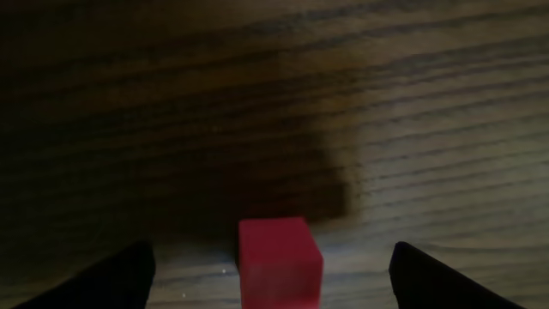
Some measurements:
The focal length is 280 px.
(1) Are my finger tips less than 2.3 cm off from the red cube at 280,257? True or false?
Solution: true
